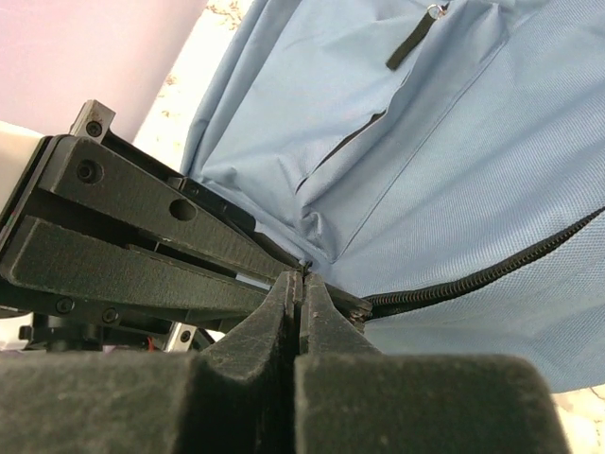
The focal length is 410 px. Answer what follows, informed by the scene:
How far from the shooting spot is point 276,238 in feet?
1.110

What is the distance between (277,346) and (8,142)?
0.402 ft

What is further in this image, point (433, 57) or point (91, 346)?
point (91, 346)

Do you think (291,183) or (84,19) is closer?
(291,183)

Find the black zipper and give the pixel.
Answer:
(483,272)

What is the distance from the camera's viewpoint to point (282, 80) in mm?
379

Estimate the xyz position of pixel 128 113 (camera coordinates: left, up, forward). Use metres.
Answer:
(0.282, 0.183, 0.674)

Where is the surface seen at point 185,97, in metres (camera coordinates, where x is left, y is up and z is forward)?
(0.166, 0.184, 0.593)

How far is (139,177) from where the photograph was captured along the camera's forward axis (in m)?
0.147

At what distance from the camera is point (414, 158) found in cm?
30.9

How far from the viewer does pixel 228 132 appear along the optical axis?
41.2 centimetres

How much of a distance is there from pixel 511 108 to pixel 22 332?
450 millimetres

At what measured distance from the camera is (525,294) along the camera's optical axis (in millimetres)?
162

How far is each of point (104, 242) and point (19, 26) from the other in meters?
0.550

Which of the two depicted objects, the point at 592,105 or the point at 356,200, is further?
the point at 356,200

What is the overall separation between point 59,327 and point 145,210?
0.324m

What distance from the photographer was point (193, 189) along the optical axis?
18.5 centimetres

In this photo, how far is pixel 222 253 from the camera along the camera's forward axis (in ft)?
0.504
